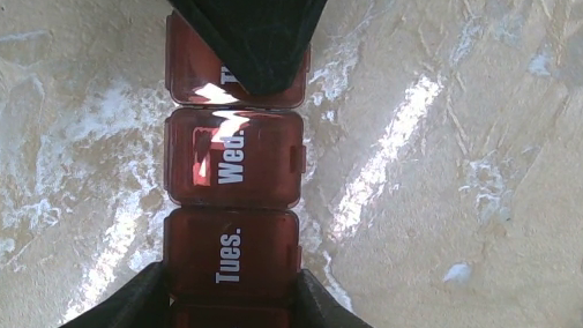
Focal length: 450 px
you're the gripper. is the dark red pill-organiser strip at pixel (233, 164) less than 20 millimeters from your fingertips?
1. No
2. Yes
1.
